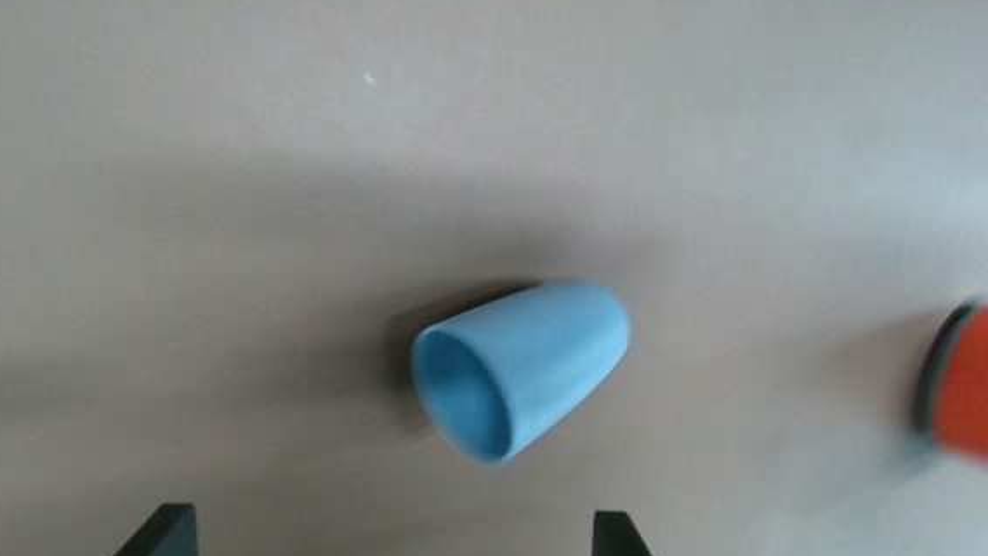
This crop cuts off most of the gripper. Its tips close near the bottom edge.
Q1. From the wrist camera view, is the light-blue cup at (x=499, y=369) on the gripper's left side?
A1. no

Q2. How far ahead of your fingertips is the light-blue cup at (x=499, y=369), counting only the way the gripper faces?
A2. about 14.5 centimeters

